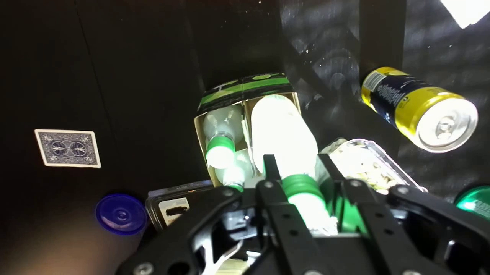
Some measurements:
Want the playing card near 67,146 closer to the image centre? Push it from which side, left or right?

left

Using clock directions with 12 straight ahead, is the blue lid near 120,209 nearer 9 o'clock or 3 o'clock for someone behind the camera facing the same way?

9 o'clock

